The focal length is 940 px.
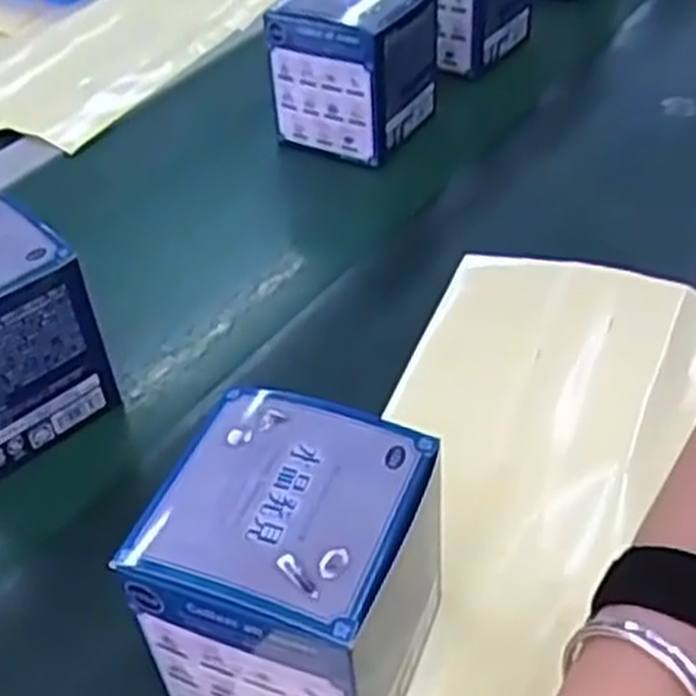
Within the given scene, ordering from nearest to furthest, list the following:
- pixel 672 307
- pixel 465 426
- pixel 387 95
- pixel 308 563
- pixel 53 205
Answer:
pixel 308 563 < pixel 465 426 < pixel 672 307 < pixel 387 95 < pixel 53 205

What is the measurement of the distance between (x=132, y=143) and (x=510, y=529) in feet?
1.329

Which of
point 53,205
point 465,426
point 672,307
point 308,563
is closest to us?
point 308,563

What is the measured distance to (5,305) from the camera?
1.264ft

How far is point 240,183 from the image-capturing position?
0.650 metres

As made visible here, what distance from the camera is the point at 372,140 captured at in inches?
23.32

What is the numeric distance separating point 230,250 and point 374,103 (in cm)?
15.0

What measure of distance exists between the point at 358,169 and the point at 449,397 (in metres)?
0.230

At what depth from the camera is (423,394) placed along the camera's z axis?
1.413 feet

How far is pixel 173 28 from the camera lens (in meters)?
0.791

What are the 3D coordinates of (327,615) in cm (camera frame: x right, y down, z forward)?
(-0.6, 7.5, 26.5)

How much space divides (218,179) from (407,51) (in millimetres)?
160

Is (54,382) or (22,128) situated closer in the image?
(54,382)

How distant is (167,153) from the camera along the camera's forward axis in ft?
2.131

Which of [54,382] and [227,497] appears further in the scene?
[54,382]

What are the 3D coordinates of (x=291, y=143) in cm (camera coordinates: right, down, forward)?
(-3.8, -13.7, 63.2)

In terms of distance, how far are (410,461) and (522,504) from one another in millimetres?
105

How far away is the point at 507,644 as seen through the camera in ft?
1.159

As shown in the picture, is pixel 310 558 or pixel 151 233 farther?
pixel 151 233

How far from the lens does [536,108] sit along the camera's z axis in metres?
0.651

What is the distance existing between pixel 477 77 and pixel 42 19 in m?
0.373

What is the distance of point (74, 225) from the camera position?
653 mm

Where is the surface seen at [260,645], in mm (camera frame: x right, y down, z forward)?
(-26, 89, 280)
